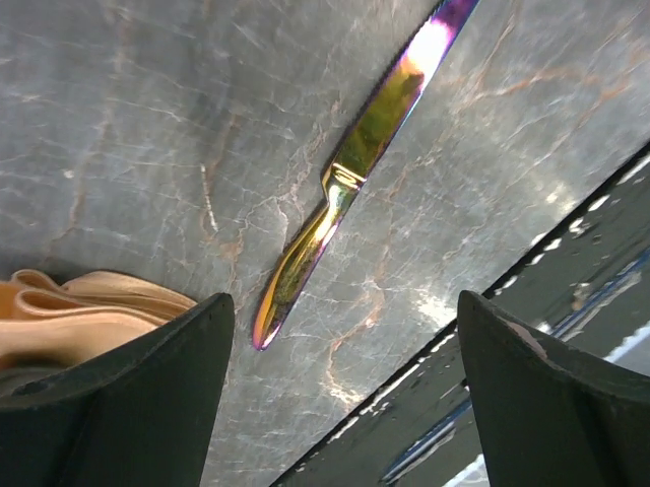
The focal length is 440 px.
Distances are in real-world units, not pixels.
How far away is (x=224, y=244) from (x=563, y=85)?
0.183m

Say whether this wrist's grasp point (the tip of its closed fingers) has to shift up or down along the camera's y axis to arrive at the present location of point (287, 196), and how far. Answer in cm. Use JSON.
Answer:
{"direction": "up", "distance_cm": 4.2}

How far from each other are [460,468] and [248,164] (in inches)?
11.29

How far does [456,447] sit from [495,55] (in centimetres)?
27.2

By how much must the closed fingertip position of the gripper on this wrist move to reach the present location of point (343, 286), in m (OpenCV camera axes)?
(0.004, 0.005, 0.095)

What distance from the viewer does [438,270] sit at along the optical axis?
248mm

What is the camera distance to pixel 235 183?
0.681ft

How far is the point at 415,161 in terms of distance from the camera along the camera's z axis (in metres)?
0.215

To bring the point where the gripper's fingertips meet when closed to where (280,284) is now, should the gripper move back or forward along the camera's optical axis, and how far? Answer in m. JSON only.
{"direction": "forward", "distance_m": 0.084}

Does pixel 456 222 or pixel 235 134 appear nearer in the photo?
pixel 235 134

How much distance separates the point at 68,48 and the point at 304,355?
0.189 metres

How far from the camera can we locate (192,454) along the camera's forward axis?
10.8 centimetres

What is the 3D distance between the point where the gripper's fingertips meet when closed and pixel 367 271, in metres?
0.094

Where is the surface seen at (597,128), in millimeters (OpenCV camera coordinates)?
(142, -60, 220)

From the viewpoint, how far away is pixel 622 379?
7.2 cm

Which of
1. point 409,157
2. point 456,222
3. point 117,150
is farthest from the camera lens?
point 456,222

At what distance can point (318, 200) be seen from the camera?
21.7cm

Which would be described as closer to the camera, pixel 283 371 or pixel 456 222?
pixel 456 222

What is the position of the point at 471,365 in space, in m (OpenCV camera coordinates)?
(0.043, 0.036, 0.127)

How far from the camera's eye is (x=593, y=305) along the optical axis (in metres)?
0.276

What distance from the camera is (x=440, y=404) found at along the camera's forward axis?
0.301 metres

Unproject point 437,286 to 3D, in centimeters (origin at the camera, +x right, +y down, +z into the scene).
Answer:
(6.6, 2.5, 25.4)

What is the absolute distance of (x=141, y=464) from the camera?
8.3 centimetres

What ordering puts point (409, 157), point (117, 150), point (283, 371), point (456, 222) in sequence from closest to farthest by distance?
point (117, 150)
point (409, 157)
point (456, 222)
point (283, 371)

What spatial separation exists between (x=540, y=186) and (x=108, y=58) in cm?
21.4

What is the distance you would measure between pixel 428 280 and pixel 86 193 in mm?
178

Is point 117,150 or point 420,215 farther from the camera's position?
point 420,215
